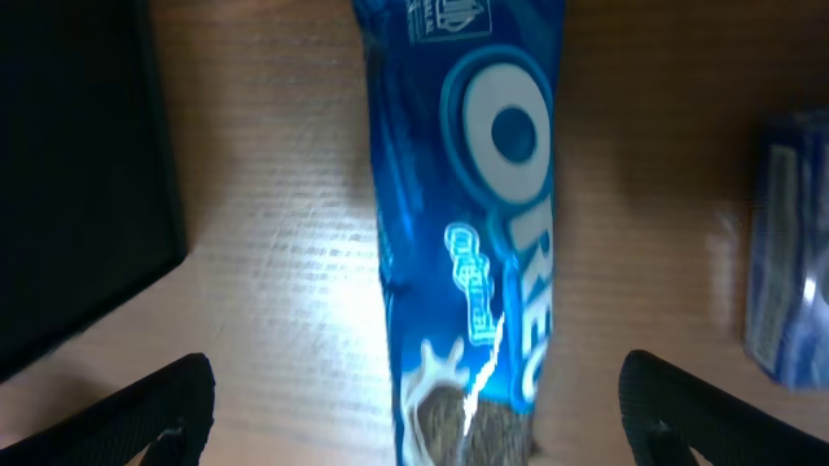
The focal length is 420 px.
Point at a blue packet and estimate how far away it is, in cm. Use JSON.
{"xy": [461, 53], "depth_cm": 8.3}
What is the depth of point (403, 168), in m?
0.09
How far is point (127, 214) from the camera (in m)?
0.12
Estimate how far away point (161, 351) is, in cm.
17.1
